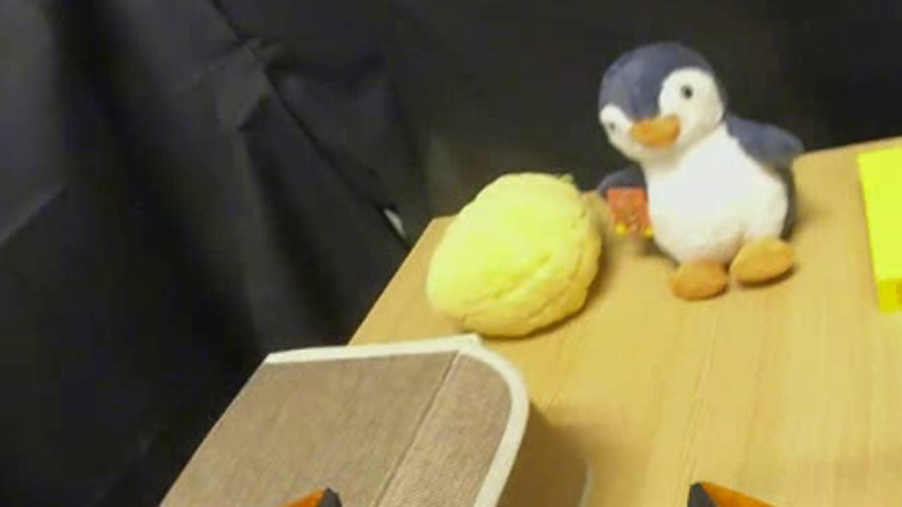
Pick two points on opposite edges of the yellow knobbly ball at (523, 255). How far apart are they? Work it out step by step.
True span ≈ 13.8 cm
Opposite edges: (449, 226), (591, 283)
Span in pixels = sqrt((591 - 449)^2 + (283 - 226)^2) = 153 px
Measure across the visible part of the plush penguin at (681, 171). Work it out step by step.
True span ≈ 15.2 cm
Opposite edges: (616, 171), (790, 171)
Span in pixels = 790 - 616 = 174 px
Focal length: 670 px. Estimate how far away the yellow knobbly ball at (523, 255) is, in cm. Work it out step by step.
Depth = focal length * true span / span in pixels = 670 * 13.8 / 153 = 60.4 cm
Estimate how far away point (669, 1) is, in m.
0.695
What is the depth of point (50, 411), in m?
0.745
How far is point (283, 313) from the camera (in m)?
1.070
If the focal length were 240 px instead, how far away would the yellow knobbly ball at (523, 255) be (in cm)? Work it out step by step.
Depth = focal length * true span / span in pixels = 240 * 13.8 / 153 = 21.6 cm
